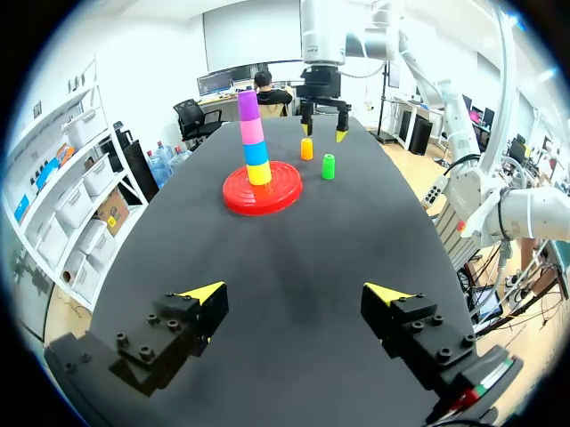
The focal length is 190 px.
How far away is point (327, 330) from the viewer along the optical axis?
0.196m

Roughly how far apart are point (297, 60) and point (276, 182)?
3.138 m

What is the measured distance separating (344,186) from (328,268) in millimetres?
211

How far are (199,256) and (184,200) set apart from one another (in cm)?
18.9

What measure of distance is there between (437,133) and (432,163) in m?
1.241

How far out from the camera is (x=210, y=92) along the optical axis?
2.523 m

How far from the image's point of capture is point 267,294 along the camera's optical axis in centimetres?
23.7

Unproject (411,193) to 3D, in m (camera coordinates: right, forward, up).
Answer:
(0.276, 0.378, 0.056)

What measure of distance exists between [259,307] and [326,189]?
0.901ft

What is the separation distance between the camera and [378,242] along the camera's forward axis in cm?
28.7

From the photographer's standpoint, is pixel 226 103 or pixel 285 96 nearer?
pixel 285 96

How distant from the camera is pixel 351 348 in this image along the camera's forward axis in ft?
0.575

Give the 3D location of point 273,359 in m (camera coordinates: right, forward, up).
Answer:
(-0.023, 0.171, -0.166)

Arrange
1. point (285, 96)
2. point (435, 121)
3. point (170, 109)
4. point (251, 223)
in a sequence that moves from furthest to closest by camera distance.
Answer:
1. point (435, 121)
2. point (170, 109)
3. point (285, 96)
4. point (251, 223)

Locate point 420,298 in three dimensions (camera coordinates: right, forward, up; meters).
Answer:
(0.059, 0.066, -0.038)

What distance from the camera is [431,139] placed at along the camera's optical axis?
263.1cm

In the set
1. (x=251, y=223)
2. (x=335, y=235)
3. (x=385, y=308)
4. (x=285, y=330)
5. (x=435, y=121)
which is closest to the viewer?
(x=385, y=308)

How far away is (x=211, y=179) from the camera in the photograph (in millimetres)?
457

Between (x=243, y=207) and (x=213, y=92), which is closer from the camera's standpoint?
(x=243, y=207)

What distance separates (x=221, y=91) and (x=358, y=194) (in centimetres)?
331.6

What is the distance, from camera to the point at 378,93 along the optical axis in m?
2.609

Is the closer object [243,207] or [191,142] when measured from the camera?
[243,207]

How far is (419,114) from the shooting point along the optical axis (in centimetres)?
240.5
